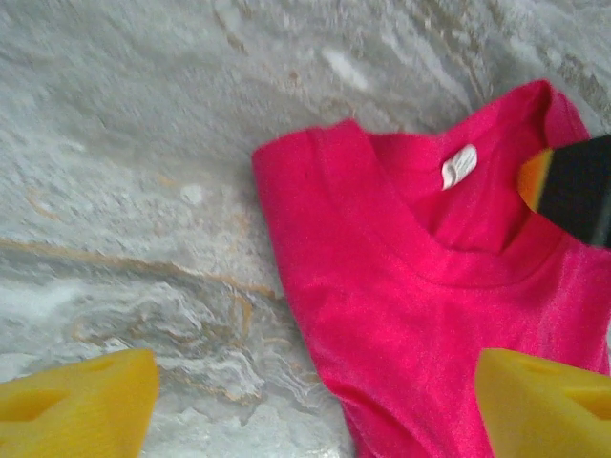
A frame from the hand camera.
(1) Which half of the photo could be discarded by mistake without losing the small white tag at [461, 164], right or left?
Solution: left
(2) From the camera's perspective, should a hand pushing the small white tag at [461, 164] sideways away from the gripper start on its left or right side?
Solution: left
